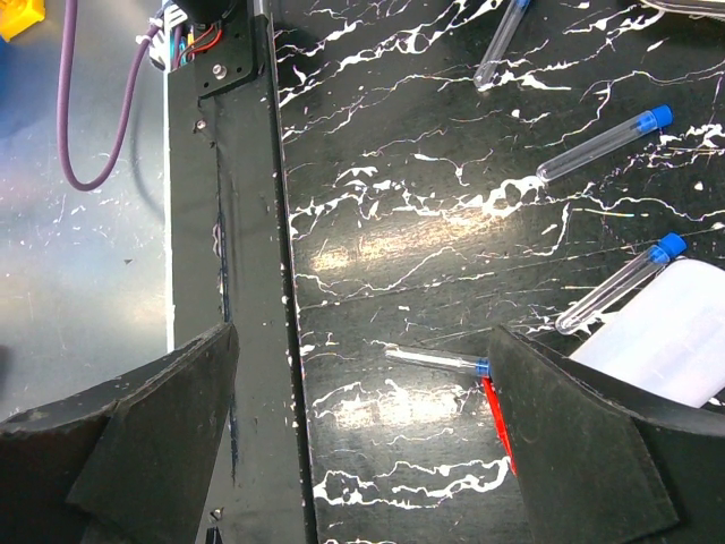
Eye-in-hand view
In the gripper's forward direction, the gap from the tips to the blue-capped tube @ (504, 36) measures 269 millimetres.
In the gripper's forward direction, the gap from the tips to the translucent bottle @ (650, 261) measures 99 millimetres.
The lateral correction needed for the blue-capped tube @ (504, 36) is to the right.
